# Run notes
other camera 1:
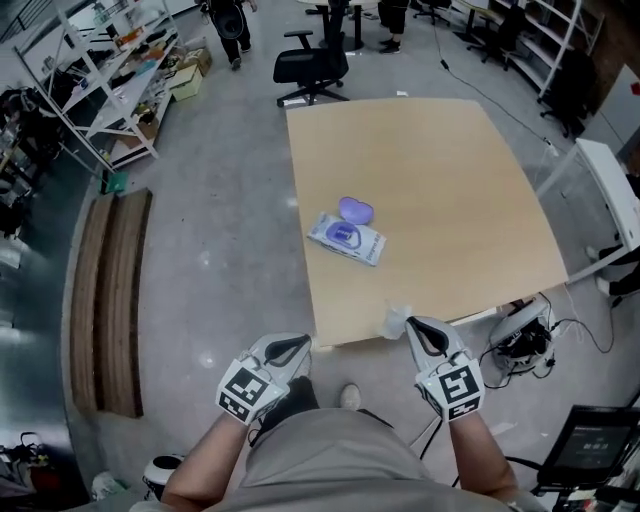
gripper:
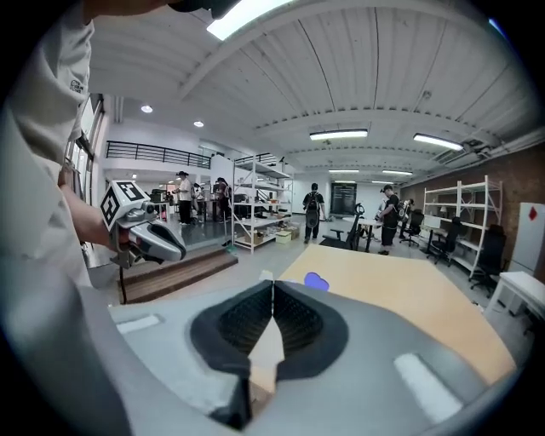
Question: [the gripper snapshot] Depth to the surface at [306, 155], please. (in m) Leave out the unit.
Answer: 4.40

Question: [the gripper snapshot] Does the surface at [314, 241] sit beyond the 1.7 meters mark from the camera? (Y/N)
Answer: Y.

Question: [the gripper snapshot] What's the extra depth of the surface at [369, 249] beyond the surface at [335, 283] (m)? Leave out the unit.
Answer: 2.46

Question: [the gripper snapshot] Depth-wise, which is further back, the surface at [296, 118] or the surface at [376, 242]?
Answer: surface at [376, 242]

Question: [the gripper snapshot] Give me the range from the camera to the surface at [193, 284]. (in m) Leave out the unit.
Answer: 1.49

